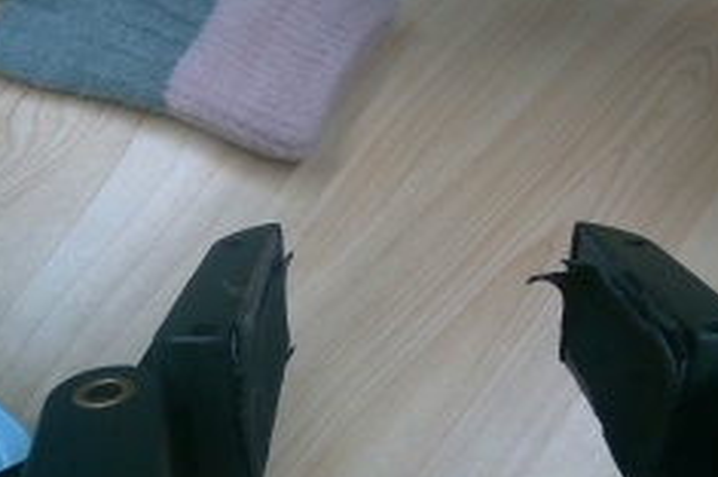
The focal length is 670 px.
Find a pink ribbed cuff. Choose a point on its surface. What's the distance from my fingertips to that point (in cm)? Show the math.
Where the fingertips would meet: pixel (441, 302), depth ~ 11.2 cm
Pink ribbed cuff: pixel (304, 13), depth ~ 23.1 cm
Ahead = object depth - fingertip depth = 23.1 - 11.2 = 11.9 cm
Right of the fingertips ~ -3.7 cm
Down from the fingertips ~ -9.9 cm
Straight-line distance = sqrt(ahead**2 + right**2 + down**2) = sqrt(11.9**2 + (-3.7)**2 + (-9.9)**2) = 15.9 cm
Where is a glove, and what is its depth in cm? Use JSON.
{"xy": [190, 22], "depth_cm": 22.4}
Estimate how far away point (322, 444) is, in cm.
19.8
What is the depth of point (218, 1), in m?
0.228
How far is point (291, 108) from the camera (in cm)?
21.9
